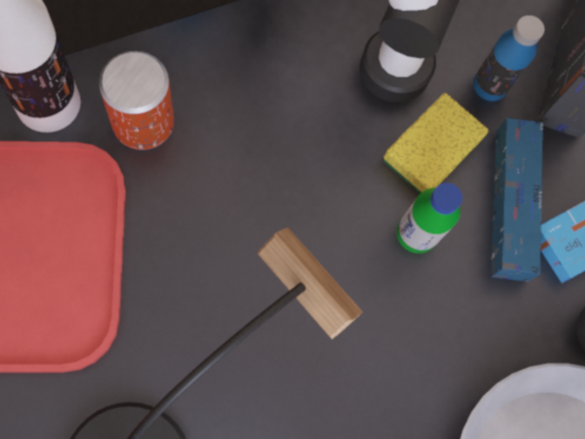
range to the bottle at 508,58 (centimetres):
90.9
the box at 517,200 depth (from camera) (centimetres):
92.1
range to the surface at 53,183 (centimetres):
91.9
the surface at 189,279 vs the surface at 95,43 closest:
surface at 189,279
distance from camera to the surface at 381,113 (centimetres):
98.4
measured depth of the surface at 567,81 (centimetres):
92.2
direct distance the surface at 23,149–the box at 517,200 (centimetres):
57.5
